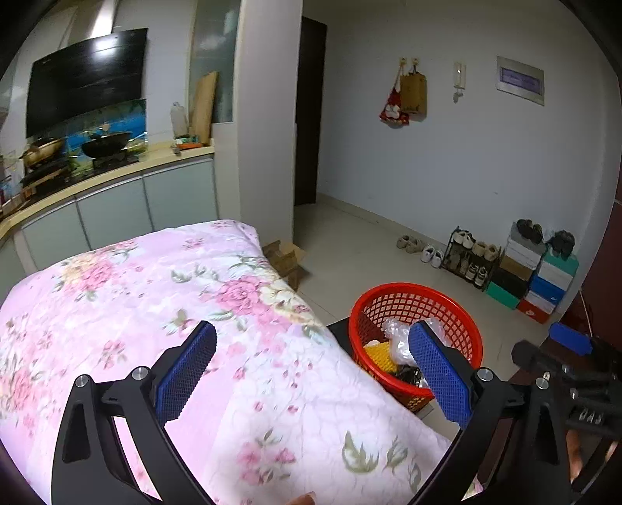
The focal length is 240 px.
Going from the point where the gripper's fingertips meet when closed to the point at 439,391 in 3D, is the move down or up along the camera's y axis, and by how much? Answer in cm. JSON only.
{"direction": "down", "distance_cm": 1.7}

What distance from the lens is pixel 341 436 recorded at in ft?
0.535

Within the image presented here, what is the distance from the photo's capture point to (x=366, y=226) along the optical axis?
211.8 centimetres

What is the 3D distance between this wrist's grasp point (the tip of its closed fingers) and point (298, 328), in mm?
148

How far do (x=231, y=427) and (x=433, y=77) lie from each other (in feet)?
6.904

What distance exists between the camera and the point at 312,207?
2.449 m

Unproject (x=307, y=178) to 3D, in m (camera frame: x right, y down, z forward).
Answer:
(-0.036, -0.825, 2.396)

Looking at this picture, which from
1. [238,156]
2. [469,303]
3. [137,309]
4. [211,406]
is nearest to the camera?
[211,406]

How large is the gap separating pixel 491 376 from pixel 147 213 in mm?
1263

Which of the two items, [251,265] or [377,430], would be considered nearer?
[377,430]

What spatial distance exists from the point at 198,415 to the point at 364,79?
2333mm

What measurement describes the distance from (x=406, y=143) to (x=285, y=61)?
48.94 inches

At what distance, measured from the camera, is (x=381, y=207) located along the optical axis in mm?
2107

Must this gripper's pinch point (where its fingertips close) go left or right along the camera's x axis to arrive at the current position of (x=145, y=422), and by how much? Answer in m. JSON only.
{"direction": "left", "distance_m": 0.044}

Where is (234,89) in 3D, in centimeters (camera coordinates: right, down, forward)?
(-31.1, -68.6, 76.3)

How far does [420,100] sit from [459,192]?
0.753m

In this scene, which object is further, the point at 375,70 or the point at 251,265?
the point at 375,70

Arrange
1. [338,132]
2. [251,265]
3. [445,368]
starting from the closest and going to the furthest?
1. [445,368]
2. [251,265]
3. [338,132]

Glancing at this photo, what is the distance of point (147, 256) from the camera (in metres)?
0.369

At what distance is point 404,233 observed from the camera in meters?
1.997

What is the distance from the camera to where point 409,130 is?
161.0 centimetres

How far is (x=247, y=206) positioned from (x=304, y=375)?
0.964m

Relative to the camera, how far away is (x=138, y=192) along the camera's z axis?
0.875 metres

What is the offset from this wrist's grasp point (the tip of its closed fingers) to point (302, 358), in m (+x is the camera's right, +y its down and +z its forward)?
(-0.008, 0.069, 0.102)

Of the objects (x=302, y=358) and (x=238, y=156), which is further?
(x=238, y=156)

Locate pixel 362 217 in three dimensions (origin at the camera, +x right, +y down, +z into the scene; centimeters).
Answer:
(49.9, -39.2, 227.4)

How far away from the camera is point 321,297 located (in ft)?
4.300
